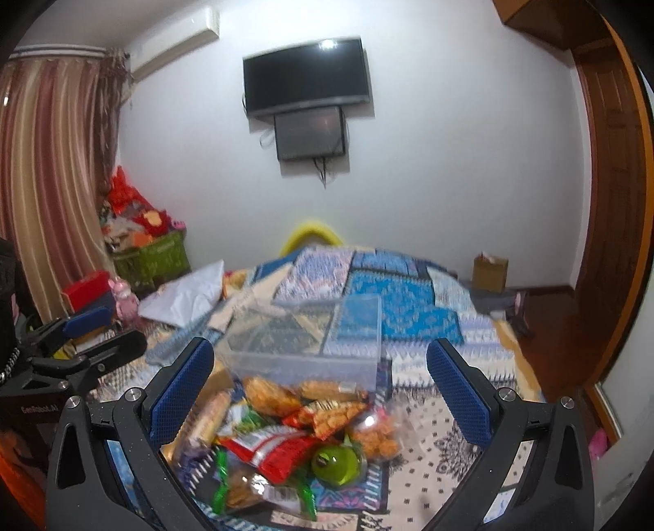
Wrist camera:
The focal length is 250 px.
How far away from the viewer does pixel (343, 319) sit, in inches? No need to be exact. Roughly 20 inches.
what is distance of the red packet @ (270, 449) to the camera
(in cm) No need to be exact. Approximately 19 centimeters.
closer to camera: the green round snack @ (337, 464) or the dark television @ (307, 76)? The green round snack, by the look of it.
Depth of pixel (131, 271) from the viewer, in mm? That's 1369 millimeters.
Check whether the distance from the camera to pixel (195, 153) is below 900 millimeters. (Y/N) N
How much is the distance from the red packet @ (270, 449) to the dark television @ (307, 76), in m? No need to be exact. Around 1.56 meters.
